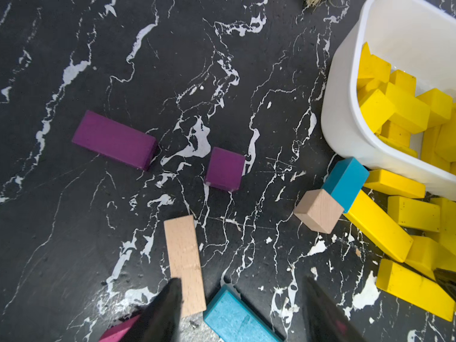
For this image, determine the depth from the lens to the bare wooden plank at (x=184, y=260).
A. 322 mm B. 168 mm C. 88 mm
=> B
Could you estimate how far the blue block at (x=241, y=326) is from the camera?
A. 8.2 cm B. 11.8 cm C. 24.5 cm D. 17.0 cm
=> D
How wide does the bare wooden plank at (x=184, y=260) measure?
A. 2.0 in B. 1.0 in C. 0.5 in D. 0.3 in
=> B
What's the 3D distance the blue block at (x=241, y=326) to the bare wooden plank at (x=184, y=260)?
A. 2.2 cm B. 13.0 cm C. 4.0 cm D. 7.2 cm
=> D
